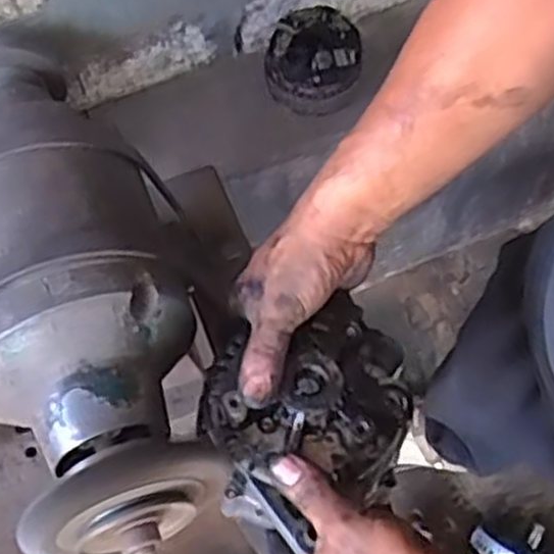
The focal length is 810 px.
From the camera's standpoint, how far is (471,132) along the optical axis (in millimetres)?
511

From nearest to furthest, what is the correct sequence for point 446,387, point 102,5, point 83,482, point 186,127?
point 83,482 → point 446,387 → point 102,5 → point 186,127

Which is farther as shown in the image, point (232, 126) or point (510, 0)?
point (232, 126)

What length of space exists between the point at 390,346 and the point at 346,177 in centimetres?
12.9

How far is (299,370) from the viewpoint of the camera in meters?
0.528

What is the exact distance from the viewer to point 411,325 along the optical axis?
1.531 m

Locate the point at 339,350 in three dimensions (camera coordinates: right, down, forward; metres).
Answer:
(0.042, 0.049, 0.555)

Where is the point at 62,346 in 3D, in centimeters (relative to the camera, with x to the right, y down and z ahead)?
(-12.8, 4.1, 48.9)

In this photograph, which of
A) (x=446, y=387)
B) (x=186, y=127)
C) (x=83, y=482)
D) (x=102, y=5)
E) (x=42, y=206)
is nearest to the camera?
(x=83, y=482)

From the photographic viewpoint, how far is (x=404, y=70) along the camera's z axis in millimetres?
503

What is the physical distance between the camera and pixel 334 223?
52.5 centimetres

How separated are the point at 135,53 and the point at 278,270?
26.90 inches

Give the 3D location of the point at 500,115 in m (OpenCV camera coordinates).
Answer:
(0.140, -0.101, 0.506)

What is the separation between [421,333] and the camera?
1.524m

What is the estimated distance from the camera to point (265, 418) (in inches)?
20.77

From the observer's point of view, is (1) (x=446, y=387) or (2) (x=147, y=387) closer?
(2) (x=147, y=387)

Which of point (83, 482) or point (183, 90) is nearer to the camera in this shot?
point (83, 482)

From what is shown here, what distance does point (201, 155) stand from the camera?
3.645 ft

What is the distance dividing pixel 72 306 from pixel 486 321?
44.1cm

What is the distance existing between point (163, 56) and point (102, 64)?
0.089 meters

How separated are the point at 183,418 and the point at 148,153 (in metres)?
0.527

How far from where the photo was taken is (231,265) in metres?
0.746

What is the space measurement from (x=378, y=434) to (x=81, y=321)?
19.7 centimetres
